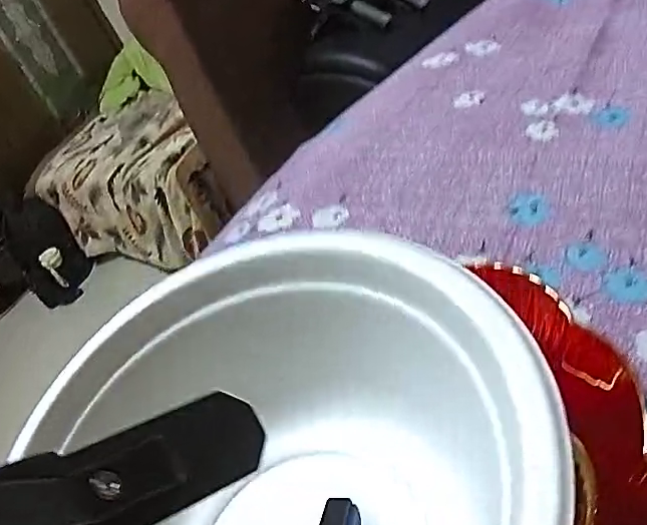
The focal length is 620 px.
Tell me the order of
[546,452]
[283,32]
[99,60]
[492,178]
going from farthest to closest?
[99,60], [283,32], [492,178], [546,452]

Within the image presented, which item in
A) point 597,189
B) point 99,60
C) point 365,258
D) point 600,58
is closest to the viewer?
point 365,258

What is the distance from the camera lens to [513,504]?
81 mm

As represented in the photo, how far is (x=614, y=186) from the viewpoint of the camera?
0.273 m

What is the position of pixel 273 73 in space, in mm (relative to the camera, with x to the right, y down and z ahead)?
(-123, -434, 1369)

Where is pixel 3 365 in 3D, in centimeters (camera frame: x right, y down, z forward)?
(-133.3, 36.8, 227.7)

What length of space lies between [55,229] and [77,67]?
1.145 metres

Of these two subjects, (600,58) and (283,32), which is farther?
(283,32)

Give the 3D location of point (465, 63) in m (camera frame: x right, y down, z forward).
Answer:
(0.100, -0.150, 0.431)

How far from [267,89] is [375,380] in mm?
1311

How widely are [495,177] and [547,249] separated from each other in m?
0.067

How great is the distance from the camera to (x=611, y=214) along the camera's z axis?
0.260m

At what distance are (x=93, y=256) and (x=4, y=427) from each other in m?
0.787

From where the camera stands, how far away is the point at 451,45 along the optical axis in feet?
1.530

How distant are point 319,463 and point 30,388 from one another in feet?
7.181

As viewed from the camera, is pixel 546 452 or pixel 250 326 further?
pixel 250 326

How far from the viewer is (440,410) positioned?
125 millimetres

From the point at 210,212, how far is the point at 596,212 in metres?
1.406

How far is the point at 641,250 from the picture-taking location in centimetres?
23.7

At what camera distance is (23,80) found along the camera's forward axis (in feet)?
9.145

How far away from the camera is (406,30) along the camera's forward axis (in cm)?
129.7

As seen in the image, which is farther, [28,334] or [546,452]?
[28,334]

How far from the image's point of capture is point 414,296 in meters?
0.129
